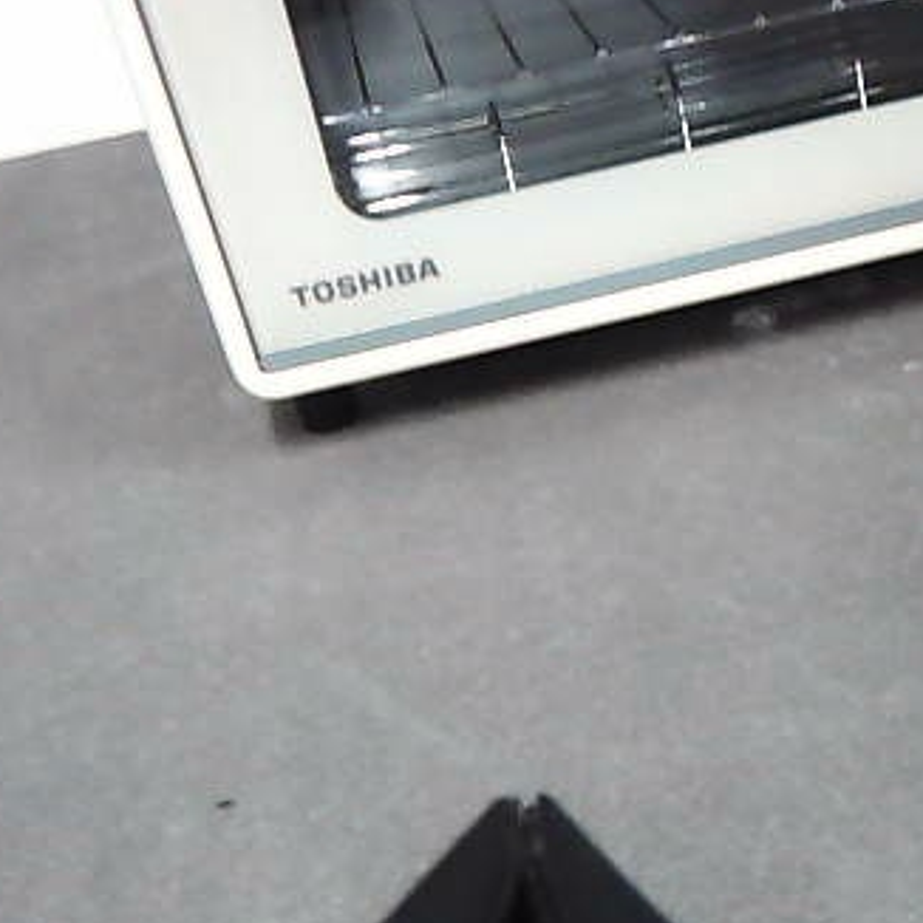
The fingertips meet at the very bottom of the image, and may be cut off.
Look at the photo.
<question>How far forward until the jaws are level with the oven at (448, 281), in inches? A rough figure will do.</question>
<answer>About 11 in.</answer>
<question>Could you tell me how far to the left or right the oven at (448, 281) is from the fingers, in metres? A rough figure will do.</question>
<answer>Left by 0.02 m.</answer>
